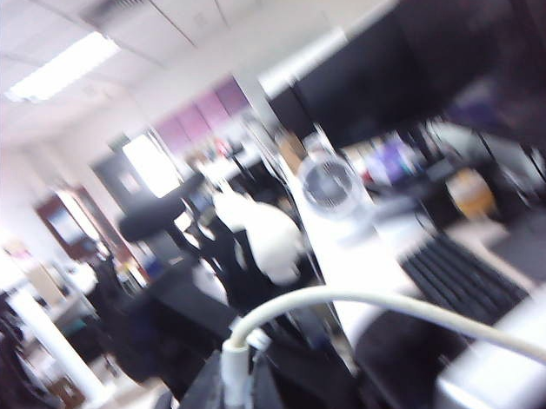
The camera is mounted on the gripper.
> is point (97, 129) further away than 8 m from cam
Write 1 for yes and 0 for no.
0
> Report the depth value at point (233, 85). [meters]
roughly 4.516 m
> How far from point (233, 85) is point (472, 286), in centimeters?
roughly 413.0 cm
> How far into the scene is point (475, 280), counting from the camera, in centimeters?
roughly 77.4 cm
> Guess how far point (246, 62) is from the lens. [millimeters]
roughly 4473 mm
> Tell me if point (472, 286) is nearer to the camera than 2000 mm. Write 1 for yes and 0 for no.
1
